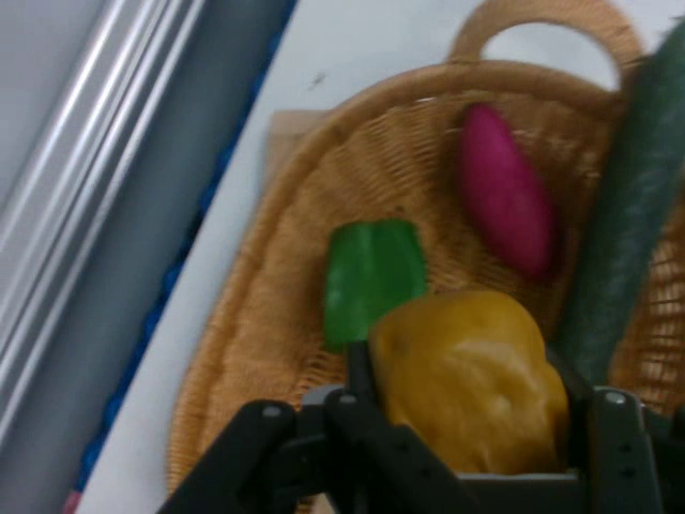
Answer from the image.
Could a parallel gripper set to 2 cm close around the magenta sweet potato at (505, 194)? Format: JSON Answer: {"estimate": false}
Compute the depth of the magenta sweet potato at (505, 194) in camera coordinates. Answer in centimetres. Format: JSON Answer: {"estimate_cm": 37.9}
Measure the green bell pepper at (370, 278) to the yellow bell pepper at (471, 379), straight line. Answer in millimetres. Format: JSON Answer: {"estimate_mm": 220}
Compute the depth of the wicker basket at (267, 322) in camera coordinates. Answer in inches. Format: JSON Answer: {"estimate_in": 15.8}
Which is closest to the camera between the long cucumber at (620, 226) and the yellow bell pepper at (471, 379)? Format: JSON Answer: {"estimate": "yellow bell pepper"}
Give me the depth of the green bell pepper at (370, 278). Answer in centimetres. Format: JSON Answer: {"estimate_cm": 35.8}
